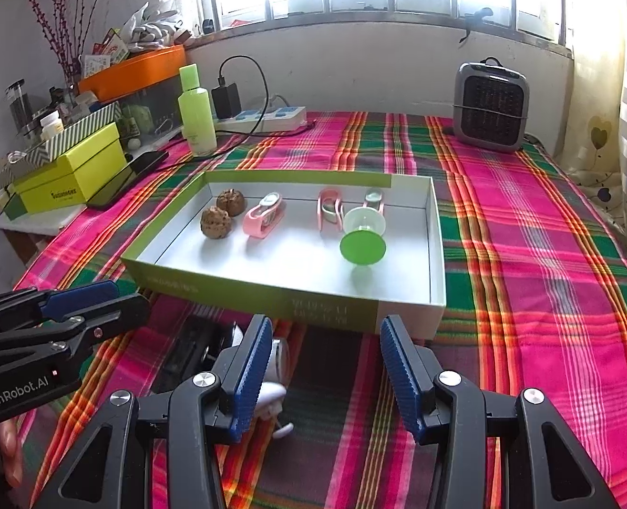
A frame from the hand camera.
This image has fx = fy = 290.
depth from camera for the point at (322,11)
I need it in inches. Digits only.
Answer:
19.2
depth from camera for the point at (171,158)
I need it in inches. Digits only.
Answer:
18.2
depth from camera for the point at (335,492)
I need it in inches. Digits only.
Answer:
4.4
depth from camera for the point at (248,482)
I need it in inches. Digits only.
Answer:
4.6
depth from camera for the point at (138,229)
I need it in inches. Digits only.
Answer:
11.9
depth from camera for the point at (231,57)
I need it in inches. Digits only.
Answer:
22.9
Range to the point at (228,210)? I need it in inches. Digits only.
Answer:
11.1
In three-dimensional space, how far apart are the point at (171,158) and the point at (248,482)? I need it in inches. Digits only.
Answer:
19.7
